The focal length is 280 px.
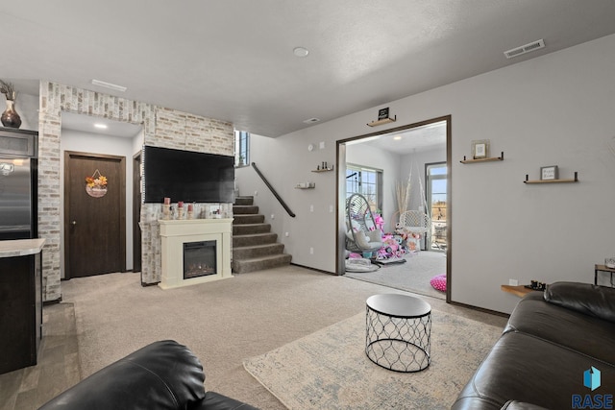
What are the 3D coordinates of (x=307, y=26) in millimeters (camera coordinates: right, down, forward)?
(4, -1502, 2371)

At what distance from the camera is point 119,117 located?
402 centimetres

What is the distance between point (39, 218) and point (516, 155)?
5.53 m

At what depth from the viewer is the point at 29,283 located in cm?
206

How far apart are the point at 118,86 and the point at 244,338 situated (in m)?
3.44

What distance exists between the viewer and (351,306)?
335 centimetres

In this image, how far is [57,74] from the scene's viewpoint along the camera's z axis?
3.26m

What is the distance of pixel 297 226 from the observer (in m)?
5.64

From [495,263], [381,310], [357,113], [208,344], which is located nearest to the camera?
[381,310]

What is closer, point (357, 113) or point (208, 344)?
point (208, 344)

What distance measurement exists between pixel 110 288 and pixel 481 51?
549 centimetres

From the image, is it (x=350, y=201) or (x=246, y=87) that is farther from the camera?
(x=350, y=201)

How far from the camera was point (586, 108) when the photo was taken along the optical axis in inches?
102

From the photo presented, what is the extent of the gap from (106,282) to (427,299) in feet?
15.7

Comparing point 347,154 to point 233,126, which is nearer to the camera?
point 233,126

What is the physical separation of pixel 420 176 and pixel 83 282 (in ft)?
26.4

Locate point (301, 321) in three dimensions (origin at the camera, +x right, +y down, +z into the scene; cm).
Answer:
(-6, 121, 293)

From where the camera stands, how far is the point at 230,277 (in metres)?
4.69

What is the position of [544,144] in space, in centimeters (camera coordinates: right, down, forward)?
(236, -60, 281)

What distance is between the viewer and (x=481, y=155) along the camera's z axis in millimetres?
3184

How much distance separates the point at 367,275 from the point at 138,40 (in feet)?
14.6

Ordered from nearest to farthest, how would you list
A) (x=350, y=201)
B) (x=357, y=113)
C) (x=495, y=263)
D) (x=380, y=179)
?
(x=495, y=263)
(x=357, y=113)
(x=350, y=201)
(x=380, y=179)

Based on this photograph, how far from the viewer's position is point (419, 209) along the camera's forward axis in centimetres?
802
